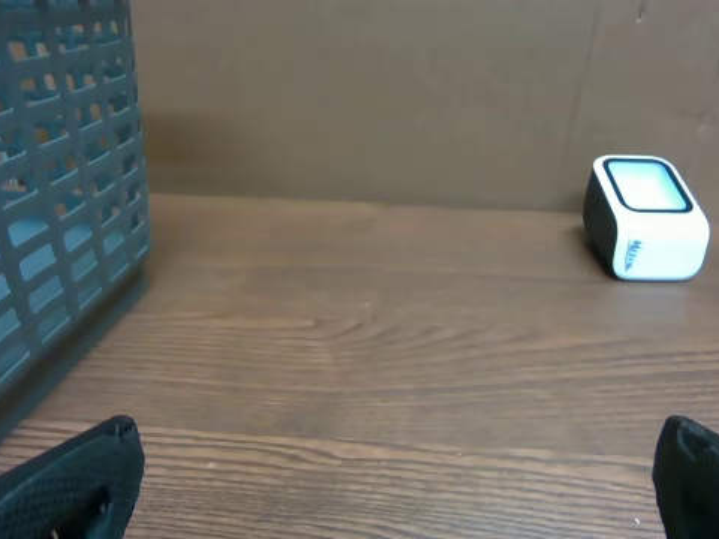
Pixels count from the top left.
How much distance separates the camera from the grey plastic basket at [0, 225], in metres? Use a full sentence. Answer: The depth of the grey plastic basket at [0, 225] is 0.27 m.
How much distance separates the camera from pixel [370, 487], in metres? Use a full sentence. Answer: The depth of pixel [370, 487] is 0.27 m.
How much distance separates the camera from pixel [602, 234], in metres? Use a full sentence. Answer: The depth of pixel [602, 234] is 0.48 m.
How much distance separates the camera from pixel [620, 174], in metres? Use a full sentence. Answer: The depth of pixel [620, 174] is 0.48 m.
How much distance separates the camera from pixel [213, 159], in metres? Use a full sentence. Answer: The depth of pixel [213, 159] is 0.65 m.
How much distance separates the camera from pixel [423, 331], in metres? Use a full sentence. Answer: The depth of pixel [423, 331] is 0.39 m.
